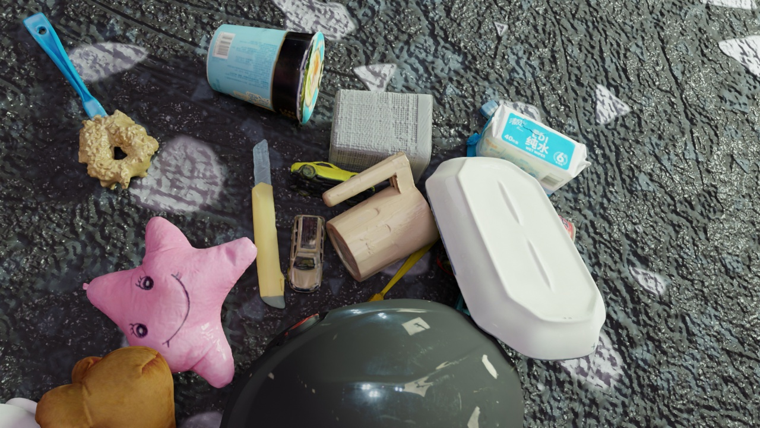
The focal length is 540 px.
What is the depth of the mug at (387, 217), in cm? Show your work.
Edge pixels: (330, 242), (421, 193)
Actual size: about 11.8 cm
Size in pixels = sqrt((421 - 330)^2 + (242 - 193)^2) = 103 px
Depth = focal length * actual size / size in pixels = 540 * 11.8 / 103 = 61.9 cm
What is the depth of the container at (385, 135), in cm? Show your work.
Edge pixels: (330, 136), (432, 136)
Actual size: about 12.4 cm
Size in pixels = 432 - 330 = 102 px
Depth = focal length * actual size / size in pixels = 540 * 12.4 / 102 = 65.6 cm
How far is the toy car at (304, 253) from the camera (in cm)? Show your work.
Edge pixels: (309, 215), (303, 292)
Actual size: about 9.0 cm
Size in pixels = sqrt((309 - 303)^2 + (292 - 215)^2) = 77 px
Depth = focal length * actual size / size in pixels = 540 * 9.0 / 77 = 63.1 cm
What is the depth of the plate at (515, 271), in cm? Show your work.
Edge pixels: (462, 158), (563, 359)
Actual size: about 24.0 cm
Size in pixels = sqrt((563 - 462)^2 + (359 - 158)^2) = 225 px
Depth = focal length * actual size / size in pixels = 540 * 24.0 / 225 = 57.6 cm
